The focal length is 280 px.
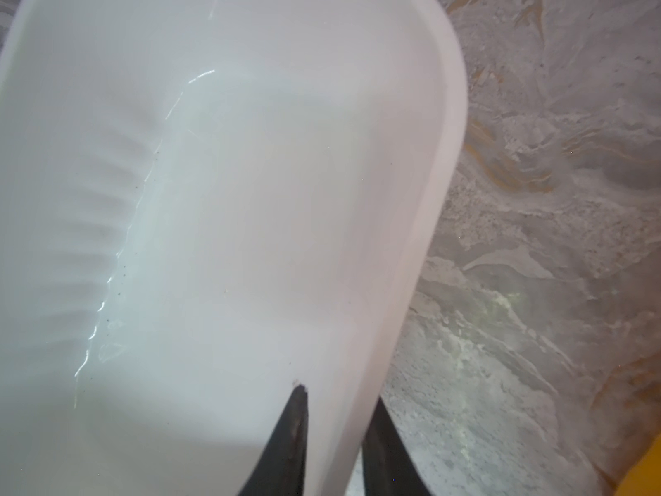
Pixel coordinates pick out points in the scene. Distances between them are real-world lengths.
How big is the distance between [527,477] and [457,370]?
0.051 metres

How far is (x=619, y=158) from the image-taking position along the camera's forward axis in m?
0.124

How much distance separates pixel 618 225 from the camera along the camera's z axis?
12.3cm

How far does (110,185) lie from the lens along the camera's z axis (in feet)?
0.451

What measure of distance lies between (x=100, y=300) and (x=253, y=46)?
14.9 centimetres

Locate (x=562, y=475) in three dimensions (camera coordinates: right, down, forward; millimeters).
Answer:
(102, 93, 123)

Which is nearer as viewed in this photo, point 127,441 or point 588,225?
point 588,225

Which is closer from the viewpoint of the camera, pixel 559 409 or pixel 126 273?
pixel 559 409

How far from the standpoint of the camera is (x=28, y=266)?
0.393 feet

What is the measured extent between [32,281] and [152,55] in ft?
0.356

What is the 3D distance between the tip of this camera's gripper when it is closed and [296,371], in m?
0.048

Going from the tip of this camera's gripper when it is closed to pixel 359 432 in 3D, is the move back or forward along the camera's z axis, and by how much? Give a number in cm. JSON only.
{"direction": "back", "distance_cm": 1.8}

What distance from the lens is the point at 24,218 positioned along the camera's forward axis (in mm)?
113

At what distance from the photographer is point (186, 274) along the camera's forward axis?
0.491 ft

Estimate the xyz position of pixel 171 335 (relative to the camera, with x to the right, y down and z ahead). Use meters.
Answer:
(-0.084, 0.043, 0.149)

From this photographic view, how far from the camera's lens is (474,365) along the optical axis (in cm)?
13.1

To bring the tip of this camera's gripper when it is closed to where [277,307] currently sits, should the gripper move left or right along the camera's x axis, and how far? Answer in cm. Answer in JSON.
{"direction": "left", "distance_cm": 2.7}

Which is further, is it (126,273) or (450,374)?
(126,273)

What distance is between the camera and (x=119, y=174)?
0.140 metres

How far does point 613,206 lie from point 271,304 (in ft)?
0.540

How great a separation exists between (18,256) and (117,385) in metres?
0.077

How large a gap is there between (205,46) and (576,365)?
225mm

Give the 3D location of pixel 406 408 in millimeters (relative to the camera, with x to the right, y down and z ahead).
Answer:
(36, 72, 135)

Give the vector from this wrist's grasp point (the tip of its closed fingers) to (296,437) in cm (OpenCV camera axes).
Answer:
(-0.9, -0.3, -2.4)

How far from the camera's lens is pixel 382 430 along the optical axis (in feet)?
0.238
